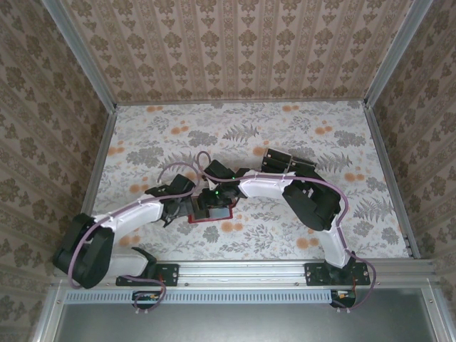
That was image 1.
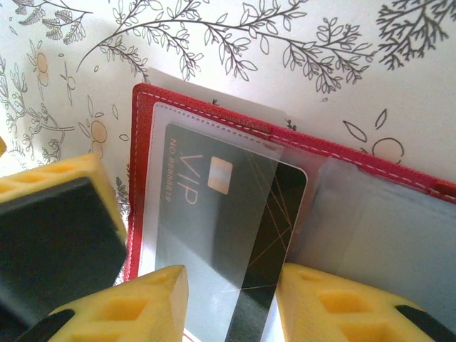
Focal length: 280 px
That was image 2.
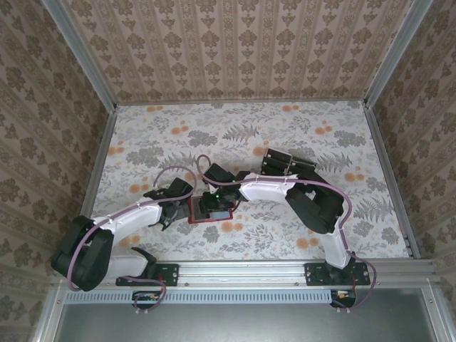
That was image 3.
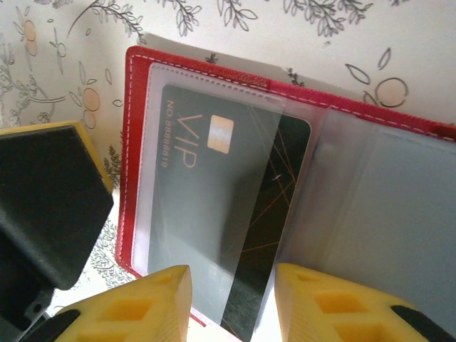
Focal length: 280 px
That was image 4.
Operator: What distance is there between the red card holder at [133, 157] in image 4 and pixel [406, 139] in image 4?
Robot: Estimated: 0.102 metres.
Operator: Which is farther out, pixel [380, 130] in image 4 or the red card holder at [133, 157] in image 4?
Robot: The farther one is the red card holder at [133, 157] in image 4.
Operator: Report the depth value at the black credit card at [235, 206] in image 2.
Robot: 0.097 metres or so.
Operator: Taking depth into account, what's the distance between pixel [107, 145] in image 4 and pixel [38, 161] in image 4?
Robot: Just about 0.050 metres.
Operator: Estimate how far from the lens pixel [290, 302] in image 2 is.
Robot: Approximately 0.079 metres.
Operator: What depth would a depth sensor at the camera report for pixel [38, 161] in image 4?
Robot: About 0.086 metres.
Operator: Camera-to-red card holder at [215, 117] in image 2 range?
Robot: Roughly 0.095 metres.
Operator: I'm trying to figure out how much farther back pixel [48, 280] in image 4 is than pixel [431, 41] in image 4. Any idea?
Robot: 0.033 metres farther.
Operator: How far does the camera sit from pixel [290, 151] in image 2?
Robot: 0.083 metres from the camera.
